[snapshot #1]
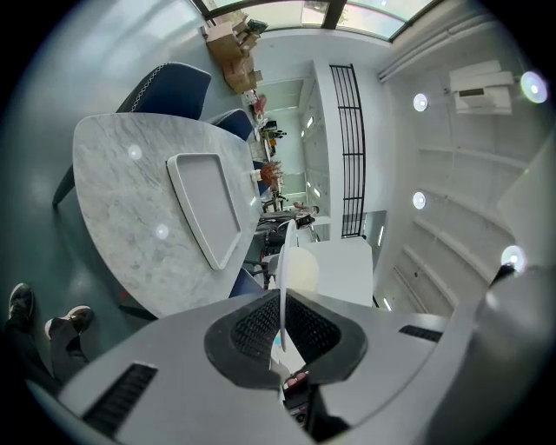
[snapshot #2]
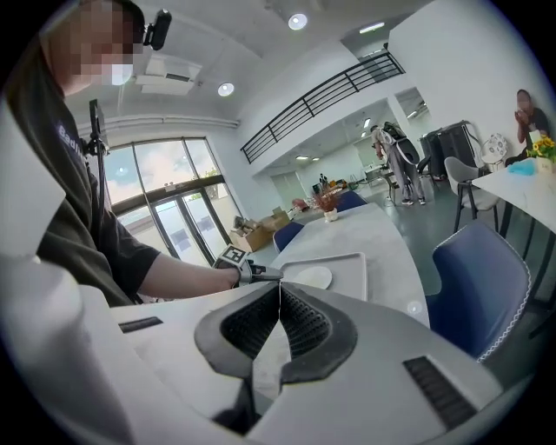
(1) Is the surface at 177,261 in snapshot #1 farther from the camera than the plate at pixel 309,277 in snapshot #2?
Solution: Nope.
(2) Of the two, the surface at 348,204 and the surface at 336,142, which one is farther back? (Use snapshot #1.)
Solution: surface at 348,204
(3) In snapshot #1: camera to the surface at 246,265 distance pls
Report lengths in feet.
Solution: 7.8
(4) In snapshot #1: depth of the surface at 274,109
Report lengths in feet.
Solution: 17.4
